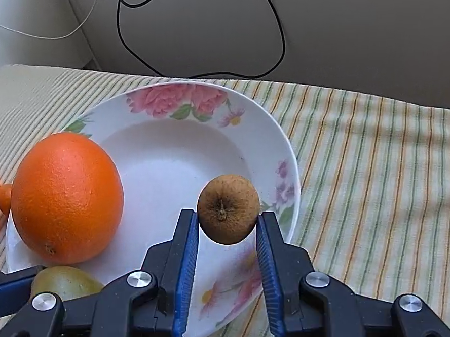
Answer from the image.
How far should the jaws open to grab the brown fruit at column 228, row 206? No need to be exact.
23 millimeters
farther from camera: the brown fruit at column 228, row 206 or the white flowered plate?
the white flowered plate
